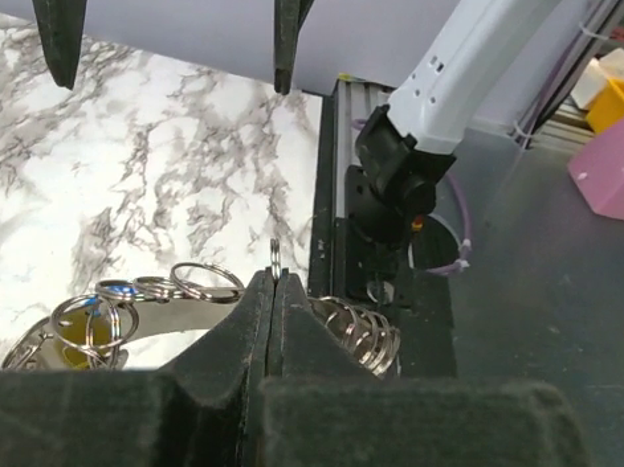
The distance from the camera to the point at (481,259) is 60.6 cm.
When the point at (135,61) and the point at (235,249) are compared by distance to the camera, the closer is the point at (235,249).
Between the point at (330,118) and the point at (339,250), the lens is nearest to the point at (339,250).
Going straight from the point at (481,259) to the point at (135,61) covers 51.0 cm.
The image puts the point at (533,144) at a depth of 81.0 cm.
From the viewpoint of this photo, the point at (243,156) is 61.4 cm away.
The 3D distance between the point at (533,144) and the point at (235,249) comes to 53.5 cm.
